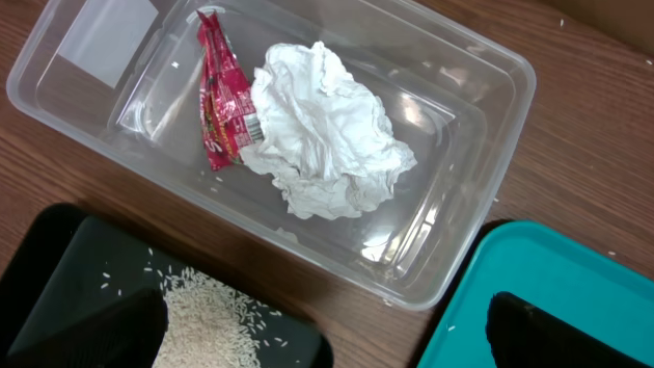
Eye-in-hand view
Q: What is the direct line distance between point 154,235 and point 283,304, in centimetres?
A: 13.8
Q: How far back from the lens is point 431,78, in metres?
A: 0.311
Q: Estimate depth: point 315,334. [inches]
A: 12.0
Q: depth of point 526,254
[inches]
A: 12.4
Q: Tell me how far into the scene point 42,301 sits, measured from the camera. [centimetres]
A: 30.6
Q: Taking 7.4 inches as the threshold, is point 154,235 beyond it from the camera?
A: Yep
